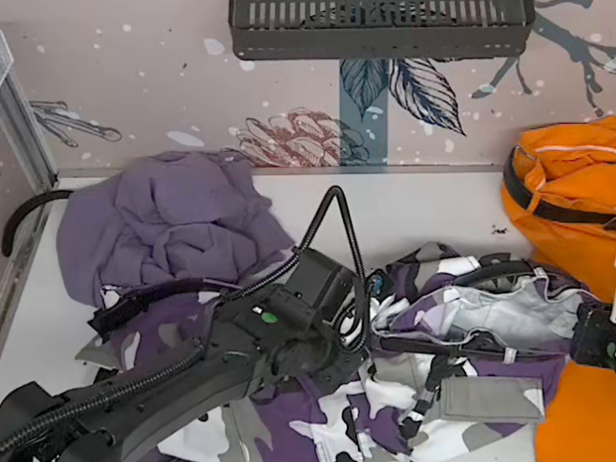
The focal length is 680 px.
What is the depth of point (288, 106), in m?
1.189
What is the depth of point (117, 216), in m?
1.100
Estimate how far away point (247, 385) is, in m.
0.601
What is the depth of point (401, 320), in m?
0.855
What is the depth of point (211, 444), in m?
0.865
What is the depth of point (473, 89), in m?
1.169
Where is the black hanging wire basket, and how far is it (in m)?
(280, 9), 0.958 m
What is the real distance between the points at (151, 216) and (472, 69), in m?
0.577
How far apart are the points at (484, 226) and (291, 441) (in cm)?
49.3
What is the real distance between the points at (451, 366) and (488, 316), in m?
0.142
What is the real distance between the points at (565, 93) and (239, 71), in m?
0.556
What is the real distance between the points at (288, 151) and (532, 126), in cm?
43.4
